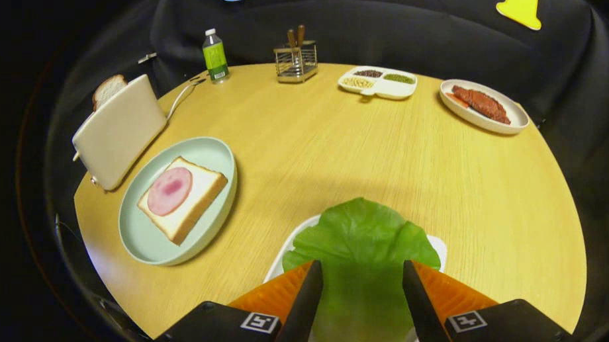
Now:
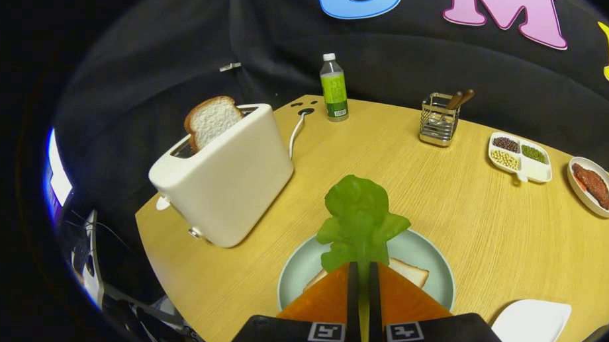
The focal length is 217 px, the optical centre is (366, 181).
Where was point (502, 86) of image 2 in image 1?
[372, 29]
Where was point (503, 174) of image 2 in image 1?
[352, 95]
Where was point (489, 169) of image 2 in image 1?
[339, 93]
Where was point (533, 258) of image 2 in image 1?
[370, 165]
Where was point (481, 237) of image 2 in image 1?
[301, 147]
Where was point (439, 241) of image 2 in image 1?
[256, 153]
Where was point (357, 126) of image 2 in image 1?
[232, 83]
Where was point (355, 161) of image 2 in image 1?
[216, 108]
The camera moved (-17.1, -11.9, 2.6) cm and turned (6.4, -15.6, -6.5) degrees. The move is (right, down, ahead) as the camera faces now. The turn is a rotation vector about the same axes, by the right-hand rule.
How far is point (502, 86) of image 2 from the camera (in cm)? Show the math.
Match in image 1: (372, 29)
Lens distortion: too large to triangulate
Depth by eye ≈ 45.0 cm
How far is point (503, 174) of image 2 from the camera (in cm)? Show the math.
Match in image 1: (352, 95)
Lens distortion: too large to triangulate
Depth by eye ≈ 36.9 cm
